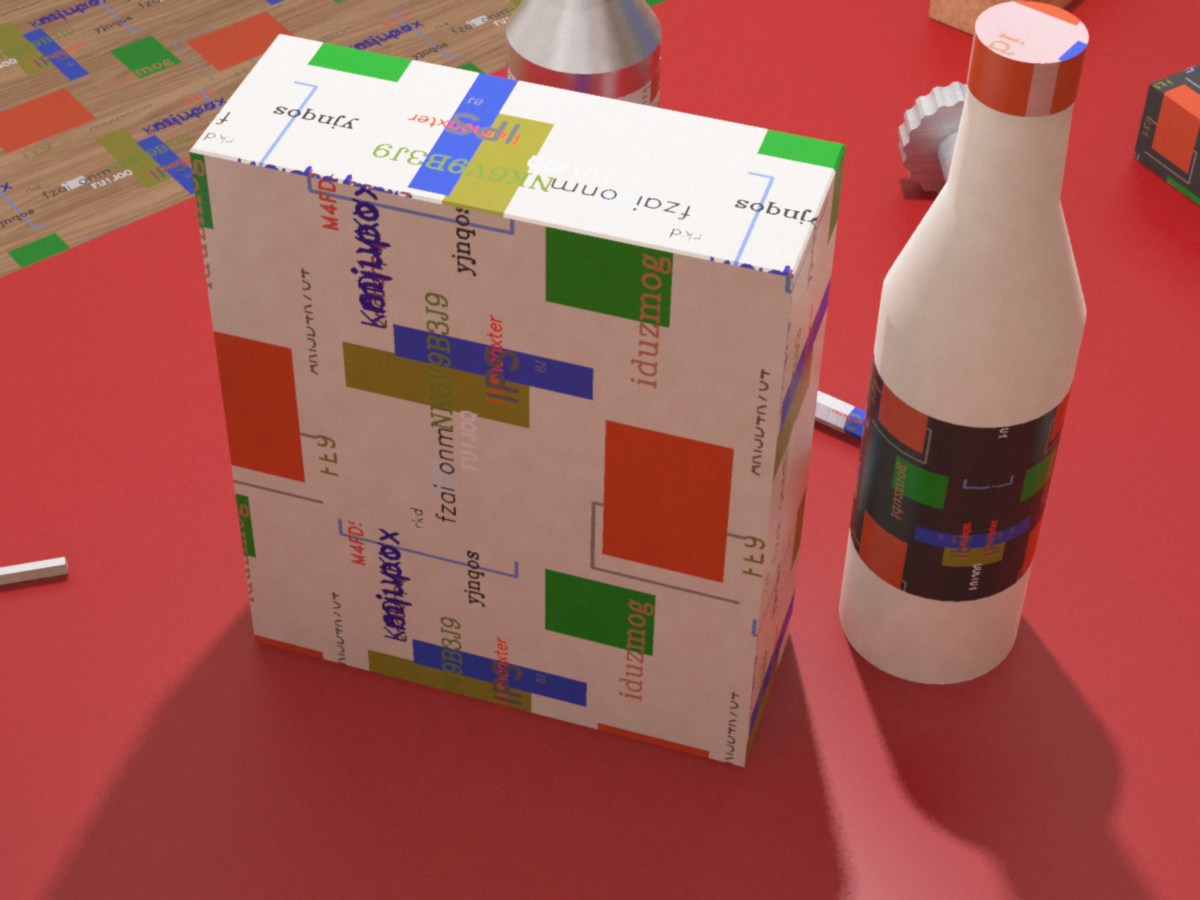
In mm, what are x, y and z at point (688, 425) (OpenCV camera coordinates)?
(24, -7, 607)

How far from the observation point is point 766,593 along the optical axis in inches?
25.75

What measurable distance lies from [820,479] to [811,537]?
3.0cm

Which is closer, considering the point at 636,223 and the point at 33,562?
the point at 636,223

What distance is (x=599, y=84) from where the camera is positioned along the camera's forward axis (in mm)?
826

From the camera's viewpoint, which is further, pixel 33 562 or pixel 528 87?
pixel 33 562

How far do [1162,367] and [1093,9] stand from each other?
0.252m

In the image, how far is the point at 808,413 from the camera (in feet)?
2.151

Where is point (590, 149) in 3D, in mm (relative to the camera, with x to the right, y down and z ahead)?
(-3, -81, 599)

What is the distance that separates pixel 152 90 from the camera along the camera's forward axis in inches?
84.99

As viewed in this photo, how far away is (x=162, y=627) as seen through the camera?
0.738m

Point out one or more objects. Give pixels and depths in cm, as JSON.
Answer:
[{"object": "box", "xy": [518, 384], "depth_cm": 61.7}]

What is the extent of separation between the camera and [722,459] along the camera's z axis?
2.007ft

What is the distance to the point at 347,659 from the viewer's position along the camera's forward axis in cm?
72.4

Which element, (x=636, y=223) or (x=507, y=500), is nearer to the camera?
(x=636, y=223)

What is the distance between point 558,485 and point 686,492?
3.9 cm

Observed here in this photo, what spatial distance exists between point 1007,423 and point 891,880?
0.143 m

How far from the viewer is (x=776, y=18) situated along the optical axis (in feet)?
3.328
